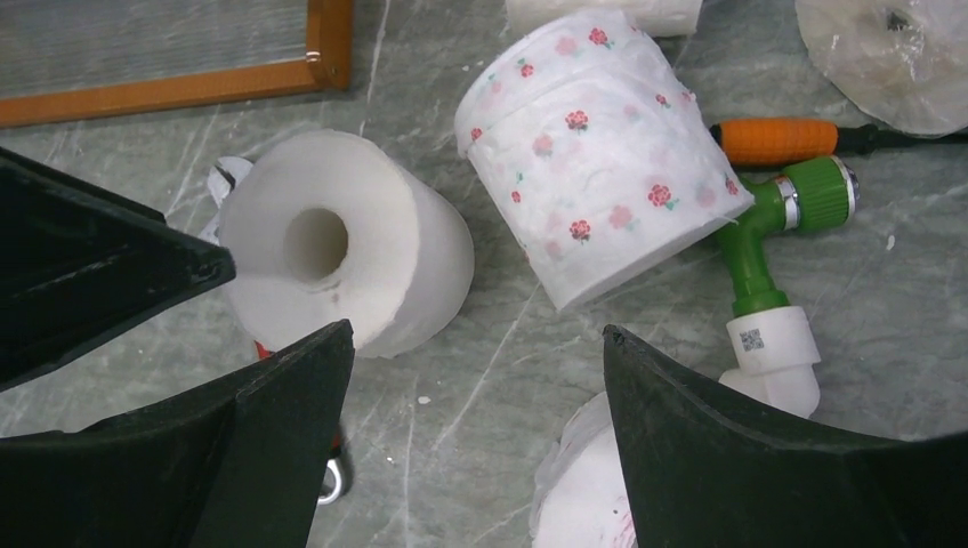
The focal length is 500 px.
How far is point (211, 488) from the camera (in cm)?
7.8
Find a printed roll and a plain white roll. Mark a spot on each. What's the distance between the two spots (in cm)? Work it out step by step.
Printed roll: at (586, 143), depth ≈ 21.5 cm
Plain white roll: at (344, 236), depth ≈ 25.4 cm
Difference across the image ≈ 12.3 cm
Depth difference = 25.4 − 21.5 = 3.9 cm
Distance = √(difference across the image² + depth difference²) = √(12.3² + 3.9²) = 12.9 cm
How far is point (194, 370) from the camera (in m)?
0.37
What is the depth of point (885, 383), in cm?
27.1
